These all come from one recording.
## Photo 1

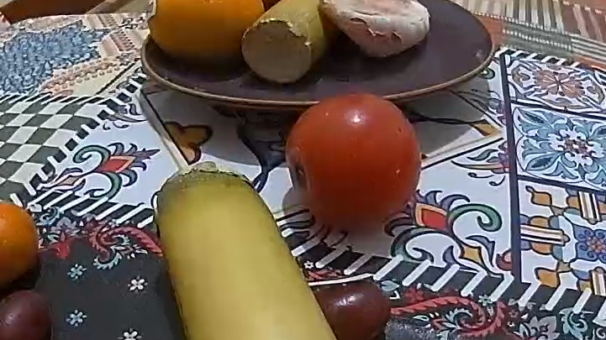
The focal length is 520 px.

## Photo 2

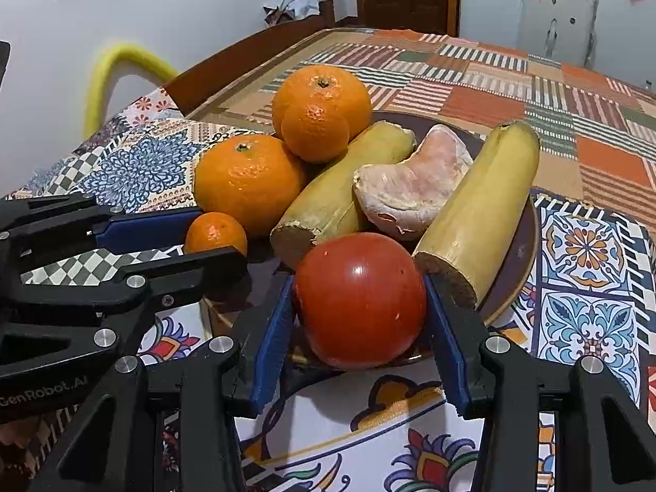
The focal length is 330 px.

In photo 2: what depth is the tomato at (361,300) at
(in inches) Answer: The tomato at (361,300) sits about 3.8 inches away.
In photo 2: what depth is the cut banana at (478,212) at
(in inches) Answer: Its depth is about 5.1 inches.
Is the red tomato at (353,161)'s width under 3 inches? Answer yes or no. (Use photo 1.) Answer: yes
